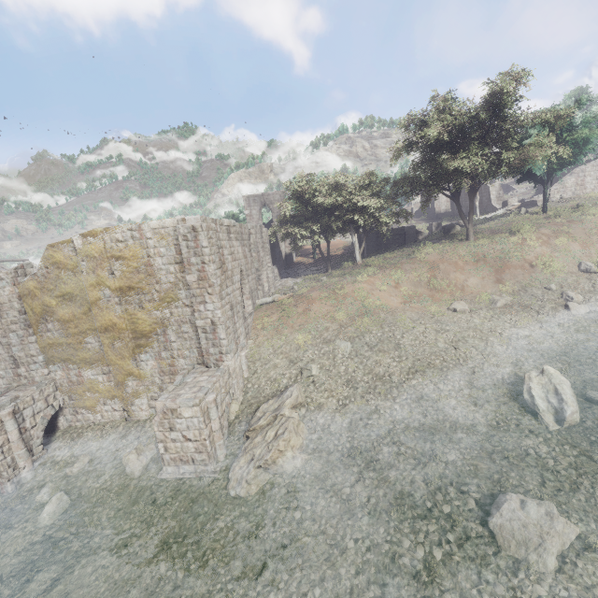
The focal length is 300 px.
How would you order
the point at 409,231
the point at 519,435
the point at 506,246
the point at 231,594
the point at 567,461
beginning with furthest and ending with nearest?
the point at 409,231, the point at 506,246, the point at 519,435, the point at 567,461, the point at 231,594

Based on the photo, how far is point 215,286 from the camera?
1368 cm

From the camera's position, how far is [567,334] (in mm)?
16031

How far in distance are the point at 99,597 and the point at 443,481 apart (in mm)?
10725

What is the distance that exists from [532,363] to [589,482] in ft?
21.1

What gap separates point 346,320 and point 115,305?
12.7 m

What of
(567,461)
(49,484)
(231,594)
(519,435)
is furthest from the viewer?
(49,484)

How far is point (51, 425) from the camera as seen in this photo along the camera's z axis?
1579 cm

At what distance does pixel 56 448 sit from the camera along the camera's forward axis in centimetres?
1473

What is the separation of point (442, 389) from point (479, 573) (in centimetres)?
694

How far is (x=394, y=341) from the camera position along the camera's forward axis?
16.9 metres

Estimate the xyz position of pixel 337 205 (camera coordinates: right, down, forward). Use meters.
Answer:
(3.43, -8.31, 26.45)

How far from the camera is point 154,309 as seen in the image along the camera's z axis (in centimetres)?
1435

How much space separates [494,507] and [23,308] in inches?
806

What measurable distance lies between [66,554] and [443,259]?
25.8m

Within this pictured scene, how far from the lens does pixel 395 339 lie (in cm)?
1700

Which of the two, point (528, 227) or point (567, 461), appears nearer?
point (567, 461)

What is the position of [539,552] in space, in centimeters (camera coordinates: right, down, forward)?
(582, 613, 723)

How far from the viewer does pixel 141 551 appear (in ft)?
31.2

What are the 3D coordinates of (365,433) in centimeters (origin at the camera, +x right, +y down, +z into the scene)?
(264, 531, 1184)

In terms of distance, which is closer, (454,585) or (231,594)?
(454,585)

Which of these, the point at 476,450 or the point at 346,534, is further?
the point at 476,450

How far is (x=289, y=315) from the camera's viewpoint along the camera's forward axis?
19750 mm
